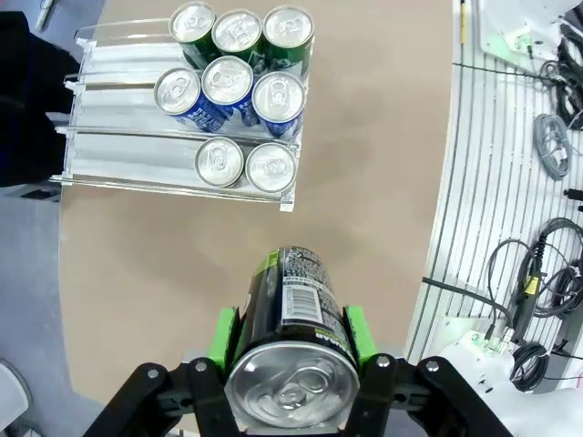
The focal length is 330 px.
nearer item, point (531,35) vs point (40,389): point (531,35)
point (163,377) range from camera: 3.7 inches
distance camera to point (291,133): 16.1 inches
distance camera to point (495,290): 24.0 inches
